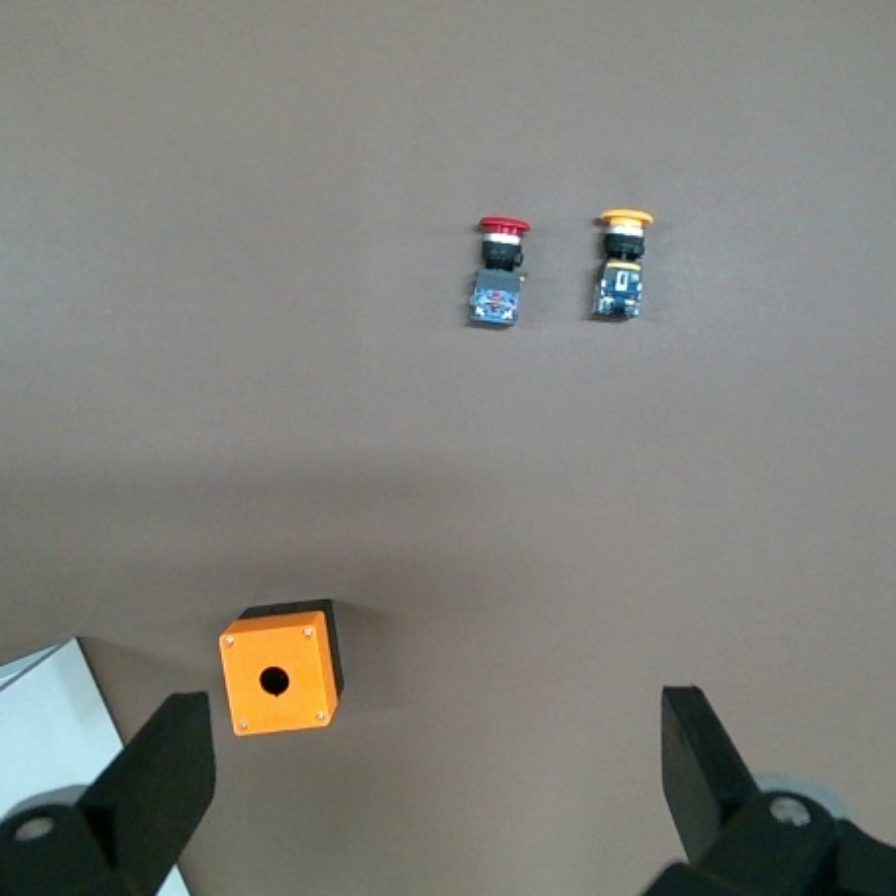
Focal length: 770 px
- fingertips to the orange box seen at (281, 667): 17.0 inches
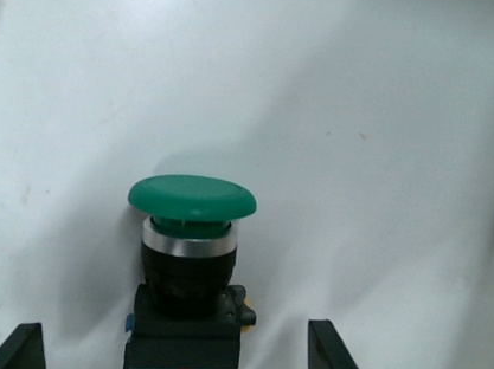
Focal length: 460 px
- fingertips to the green button: 1.9 inches
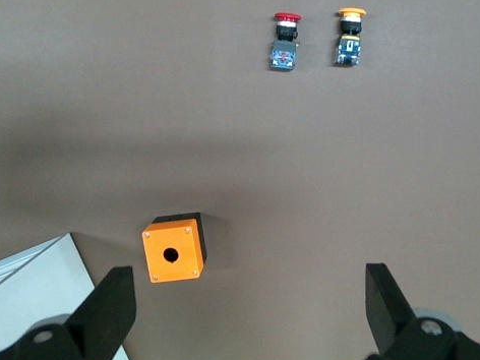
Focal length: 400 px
- fingertips to the orange box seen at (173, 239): 16.6 inches
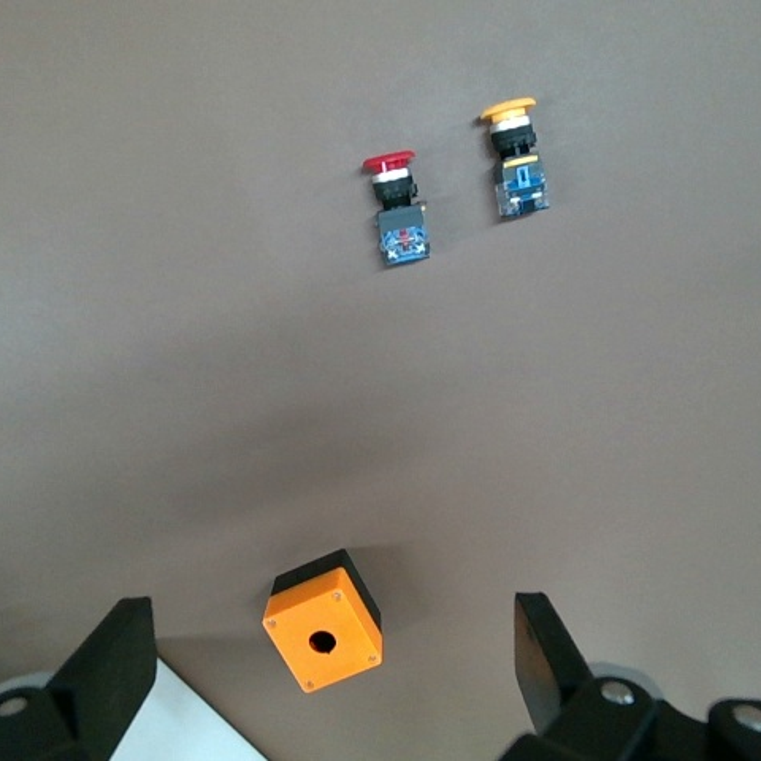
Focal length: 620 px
- fingertips to the red-capped button: 13.5 inches
